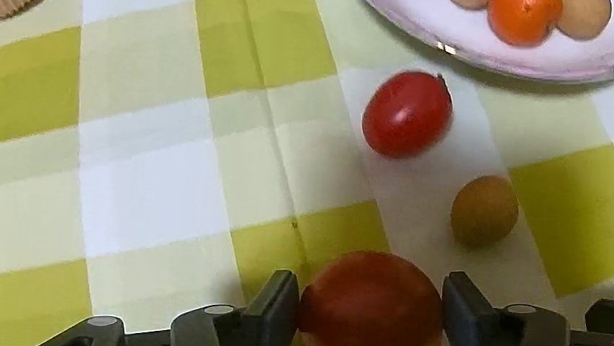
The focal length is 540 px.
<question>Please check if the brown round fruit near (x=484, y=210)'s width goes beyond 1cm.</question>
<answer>Yes.</answer>
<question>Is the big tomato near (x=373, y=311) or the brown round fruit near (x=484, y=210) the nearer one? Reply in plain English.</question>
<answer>Pretty sure it's the big tomato.</answer>
